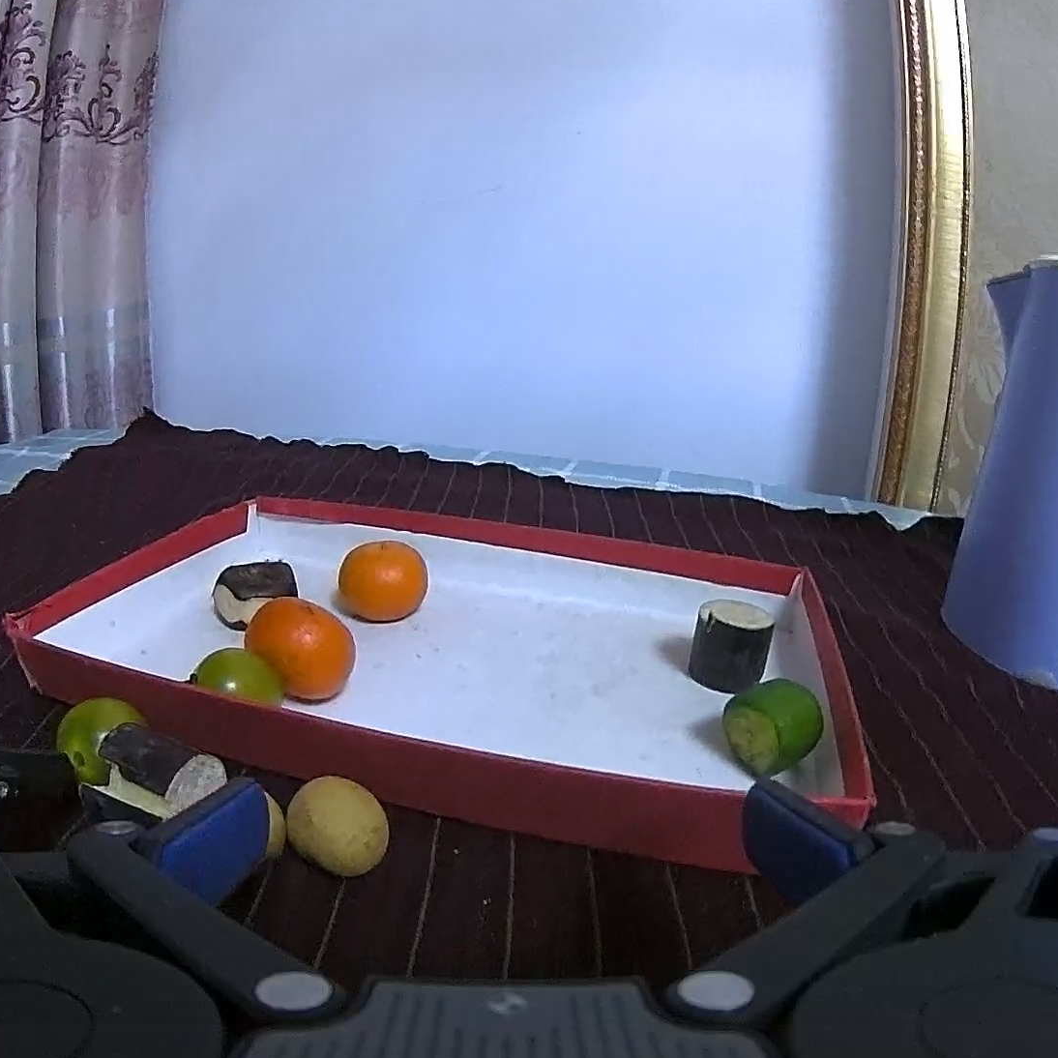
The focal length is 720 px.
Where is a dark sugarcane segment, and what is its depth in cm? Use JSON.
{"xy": [731, 638], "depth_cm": 27.6}
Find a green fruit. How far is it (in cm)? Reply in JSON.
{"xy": [774, 721], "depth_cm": 22.4}
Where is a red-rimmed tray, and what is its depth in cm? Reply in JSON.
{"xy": [538, 699], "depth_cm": 28.1}
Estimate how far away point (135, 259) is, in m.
1.079
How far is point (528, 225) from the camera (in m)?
0.850
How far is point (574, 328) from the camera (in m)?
0.881
